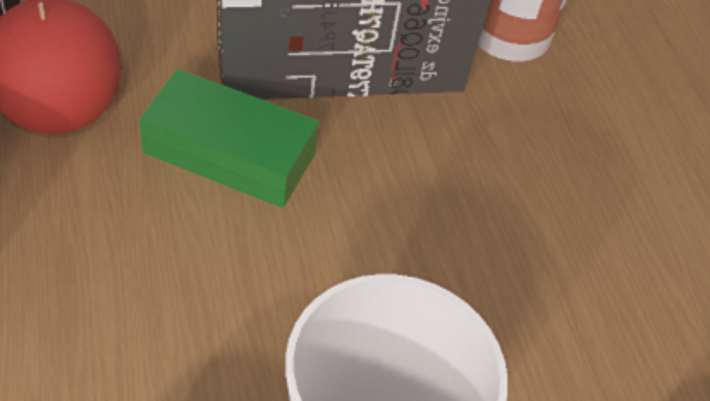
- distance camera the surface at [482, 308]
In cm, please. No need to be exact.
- 54 cm
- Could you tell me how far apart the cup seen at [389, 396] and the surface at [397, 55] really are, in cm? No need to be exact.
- 22 cm
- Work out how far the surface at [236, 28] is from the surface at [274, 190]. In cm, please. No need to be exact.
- 10 cm
